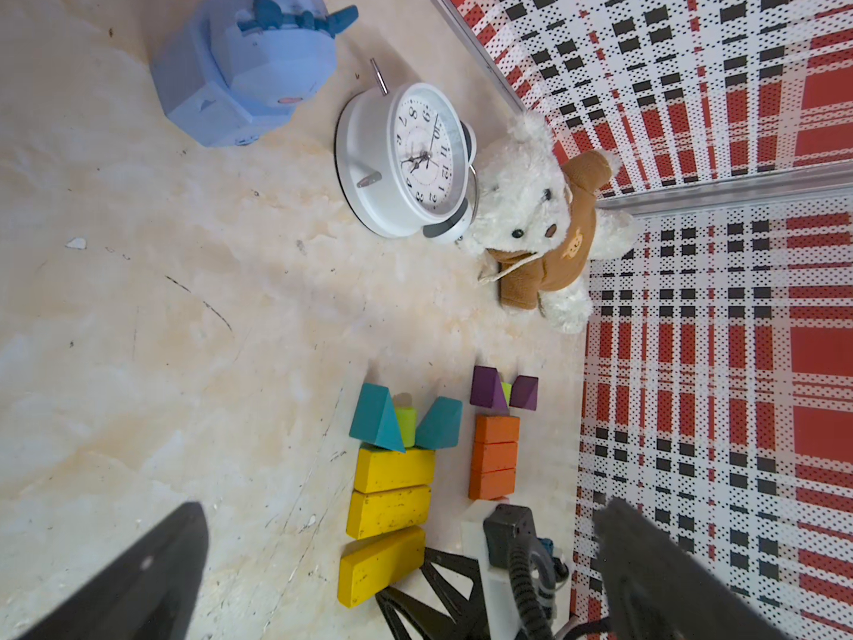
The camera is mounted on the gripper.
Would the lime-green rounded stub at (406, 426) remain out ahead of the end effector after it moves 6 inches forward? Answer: yes
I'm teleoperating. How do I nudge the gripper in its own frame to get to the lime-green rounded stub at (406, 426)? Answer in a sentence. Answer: The fingertips will meet the lime-green rounded stub at (406, 426) after a gripper-frame move of 0.2 inches right, 6.5 inches down and 8.0 inches forward.
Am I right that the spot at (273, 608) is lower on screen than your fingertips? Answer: Yes.
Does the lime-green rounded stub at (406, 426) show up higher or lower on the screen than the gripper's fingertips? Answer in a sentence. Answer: The lime-green rounded stub at (406, 426) is higher in the camera image.
